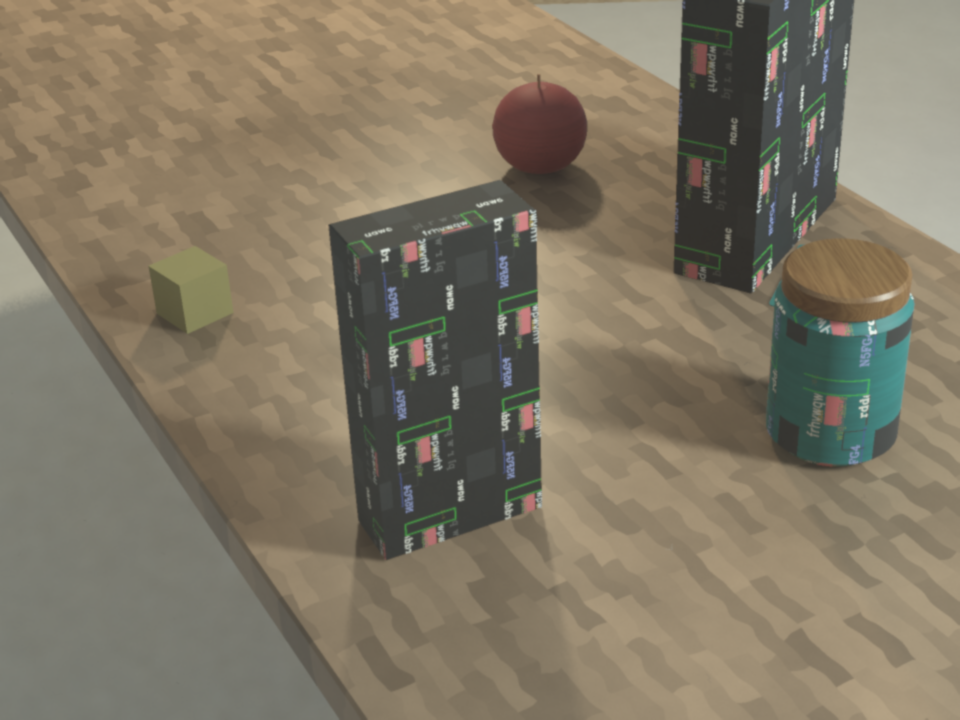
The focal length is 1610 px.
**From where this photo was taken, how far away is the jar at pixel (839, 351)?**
about 855 mm

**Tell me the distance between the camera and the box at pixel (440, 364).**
about 801 mm

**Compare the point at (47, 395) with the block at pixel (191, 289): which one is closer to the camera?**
the block at pixel (191, 289)

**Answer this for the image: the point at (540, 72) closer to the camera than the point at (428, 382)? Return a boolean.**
false

